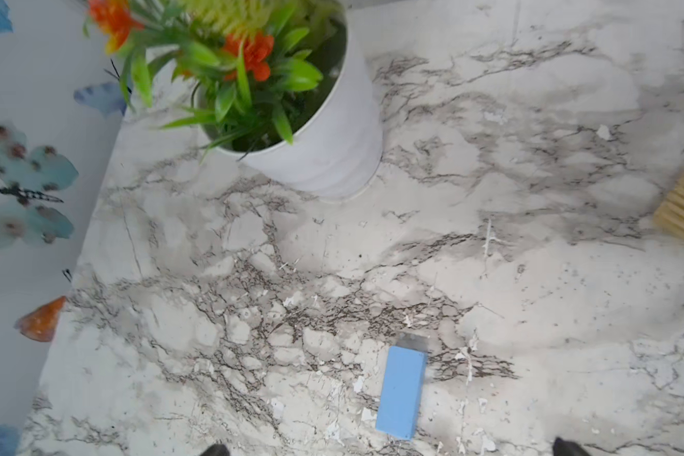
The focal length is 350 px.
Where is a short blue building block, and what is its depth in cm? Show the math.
Position in the image: (406, 361)
Endpoints: (382, 389), (420, 396)
Apparent size = √((420 − 382)² + (396 − 389)²) = 39 px
Real size ≈ 3.0 cm
Depth = focal length × real size ÷ apparent size = 350 × 3.0 ÷ 39 = 26.9 cm
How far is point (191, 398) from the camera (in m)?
0.346
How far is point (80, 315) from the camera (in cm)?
42.5
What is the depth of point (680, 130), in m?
0.252
